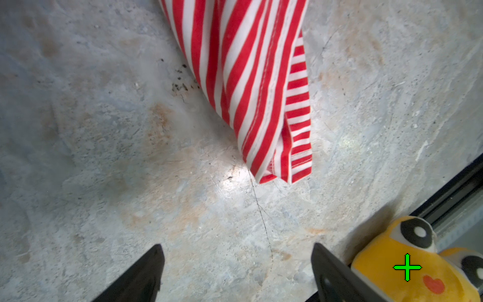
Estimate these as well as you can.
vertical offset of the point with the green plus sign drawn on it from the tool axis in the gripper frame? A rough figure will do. Down: 0.08 meters.
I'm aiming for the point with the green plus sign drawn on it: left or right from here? Right.
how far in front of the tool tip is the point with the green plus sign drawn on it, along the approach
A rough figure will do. 0.04 meters.
